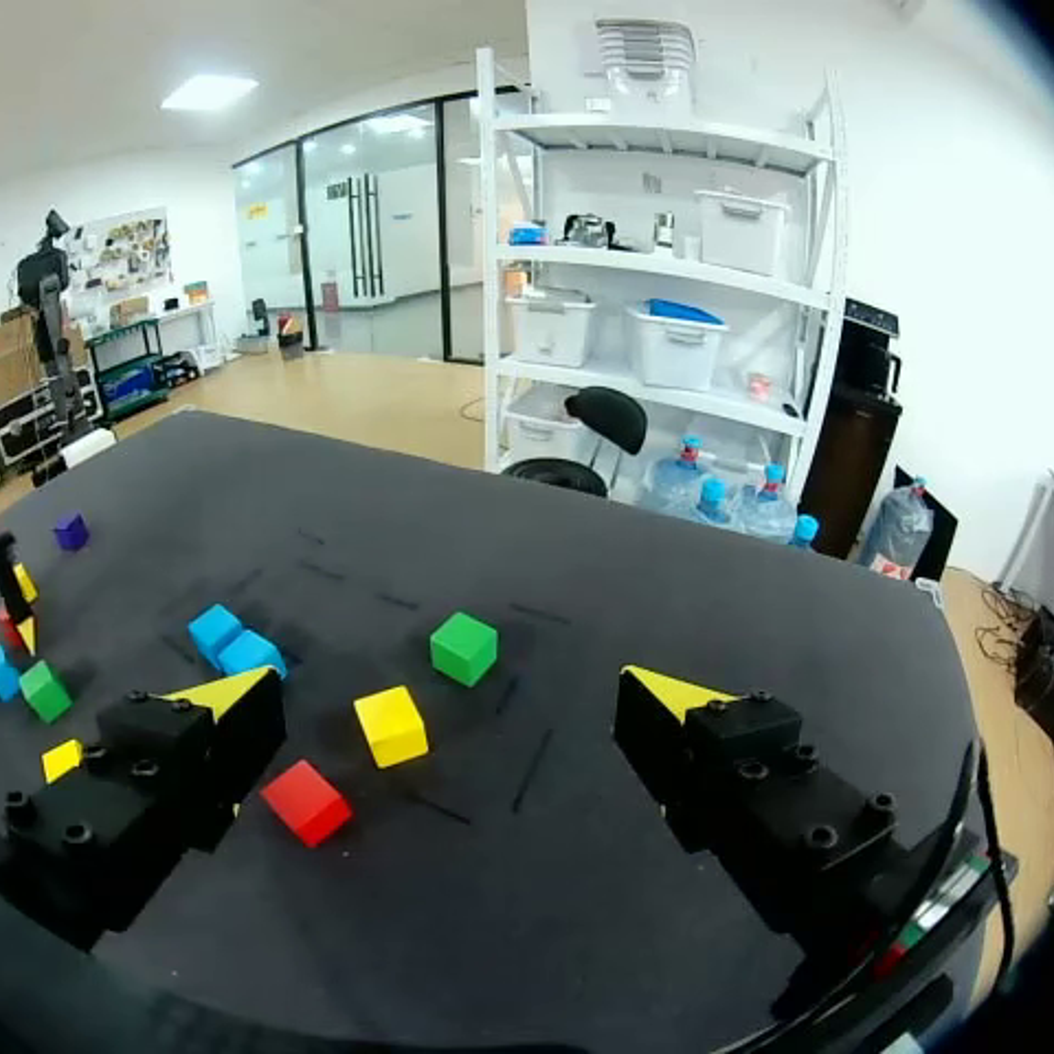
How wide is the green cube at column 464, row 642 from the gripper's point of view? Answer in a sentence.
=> I'd say 4.2 cm.
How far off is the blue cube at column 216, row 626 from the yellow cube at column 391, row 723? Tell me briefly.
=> ~14.4 cm
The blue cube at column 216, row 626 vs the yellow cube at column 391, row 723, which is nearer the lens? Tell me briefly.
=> Should be the yellow cube.
